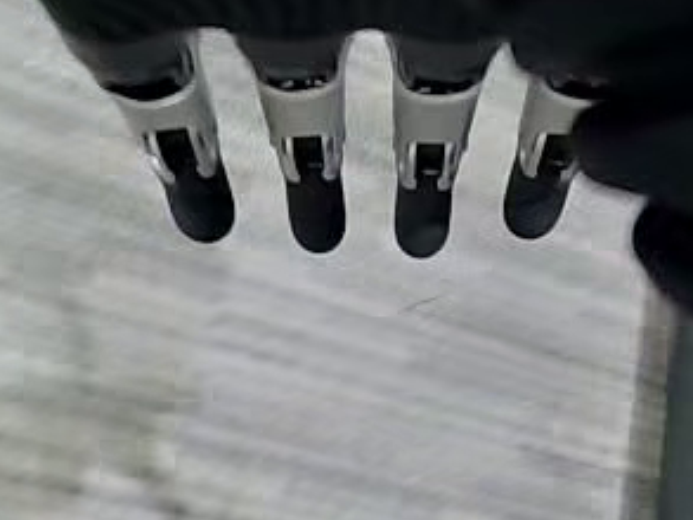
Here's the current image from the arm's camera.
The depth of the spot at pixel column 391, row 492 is 24.7 inches.
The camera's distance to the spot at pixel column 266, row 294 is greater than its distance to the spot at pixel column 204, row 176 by 19.3 inches.
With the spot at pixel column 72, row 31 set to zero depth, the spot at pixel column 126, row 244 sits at 21.5 inches.
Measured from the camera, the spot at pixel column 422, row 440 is 25.6 inches away.
